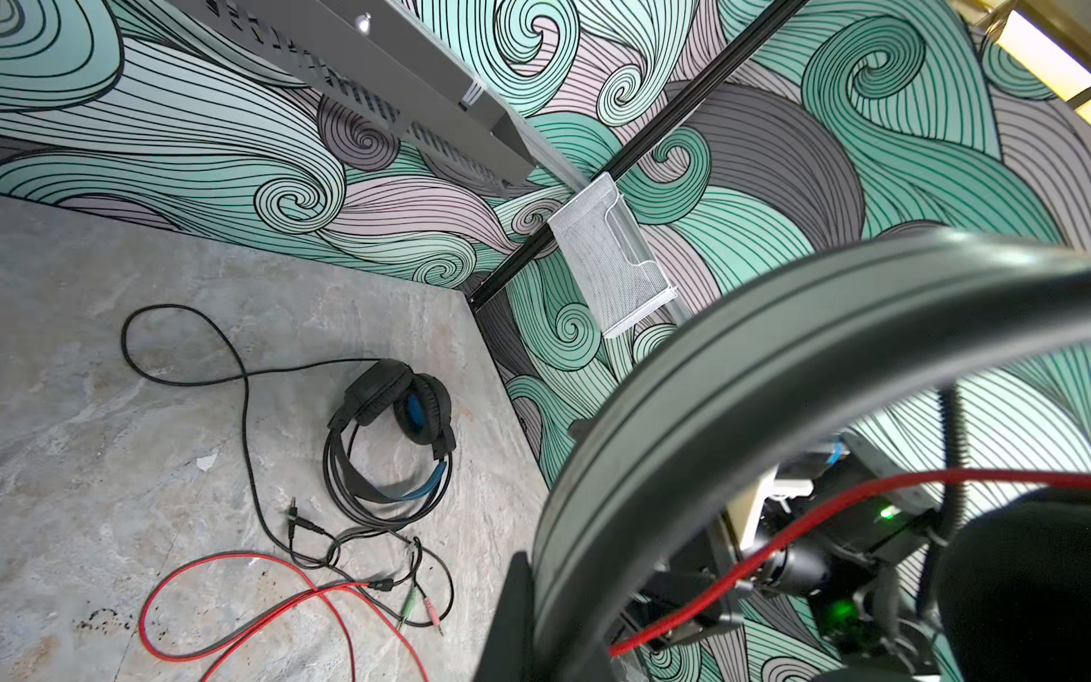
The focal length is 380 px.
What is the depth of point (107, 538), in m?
0.34
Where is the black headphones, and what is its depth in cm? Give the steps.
Location: (388, 387)
Opposite edges: (337, 410), (447, 461)
Size in the image = sqrt((447 - 337)^2 + (461 - 410)^2) = 121 px
Physical size ≈ 18.1 cm
Depth = focal length * physical size / size in the image = 380 * 18.1 / 121 = 56.8 cm
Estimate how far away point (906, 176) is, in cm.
58.1
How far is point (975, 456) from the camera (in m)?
0.53
